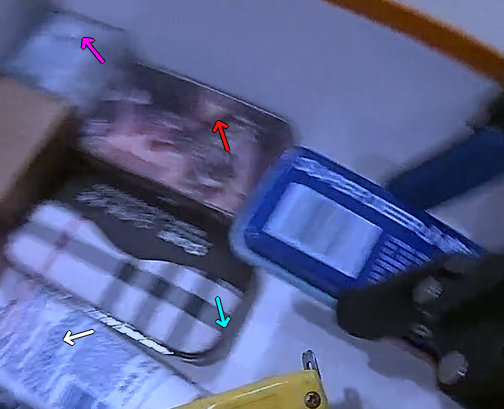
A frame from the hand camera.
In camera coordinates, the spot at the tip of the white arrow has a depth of 228 mm.
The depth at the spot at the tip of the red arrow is 257 mm.
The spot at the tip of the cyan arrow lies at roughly 236 mm from the camera.
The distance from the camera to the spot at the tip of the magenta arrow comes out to 257 mm.
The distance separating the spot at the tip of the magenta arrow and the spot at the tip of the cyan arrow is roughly 150 mm.
